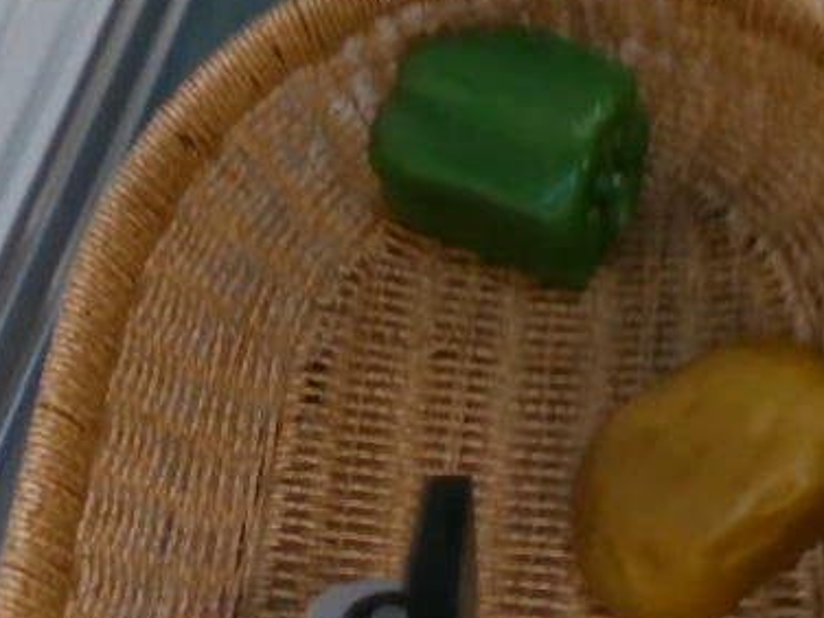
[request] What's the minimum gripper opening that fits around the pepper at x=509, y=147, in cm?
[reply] about 8.6 centimeters
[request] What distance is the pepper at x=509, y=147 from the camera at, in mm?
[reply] about 387 millimeters
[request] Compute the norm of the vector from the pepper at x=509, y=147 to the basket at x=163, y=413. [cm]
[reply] about 13.9 centimeters
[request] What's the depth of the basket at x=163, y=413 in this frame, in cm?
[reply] about 41.9 centimeters
